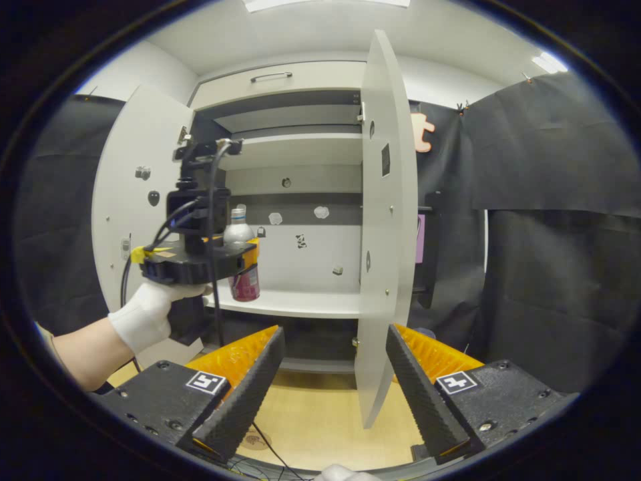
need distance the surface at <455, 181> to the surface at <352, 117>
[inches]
25.4 inches
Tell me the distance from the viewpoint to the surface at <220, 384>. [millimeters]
62 millimeters
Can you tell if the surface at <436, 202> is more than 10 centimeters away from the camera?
yes
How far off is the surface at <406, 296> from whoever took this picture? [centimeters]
17.6 centimeters
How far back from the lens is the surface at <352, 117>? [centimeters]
60.8 centimeters
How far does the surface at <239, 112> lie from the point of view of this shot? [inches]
20.5 inches
